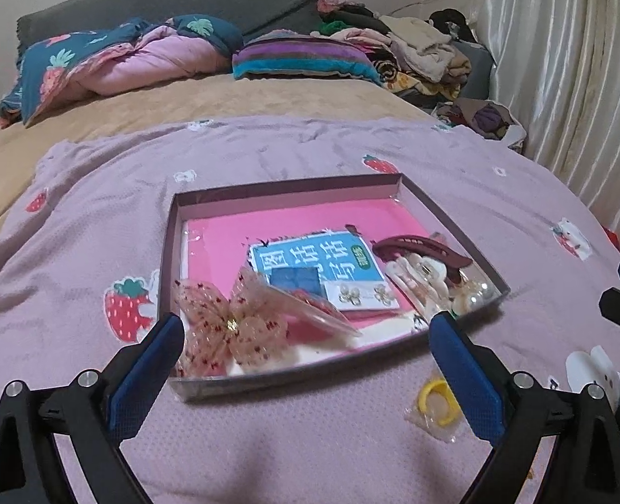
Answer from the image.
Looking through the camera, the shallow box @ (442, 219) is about 33.7 centimetres away.
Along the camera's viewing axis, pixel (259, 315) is 21.5 centimetres out.
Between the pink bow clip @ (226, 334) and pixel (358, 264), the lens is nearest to the pink bow clip @ (226, 334).
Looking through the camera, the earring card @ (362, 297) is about 26.4 centimetres away.
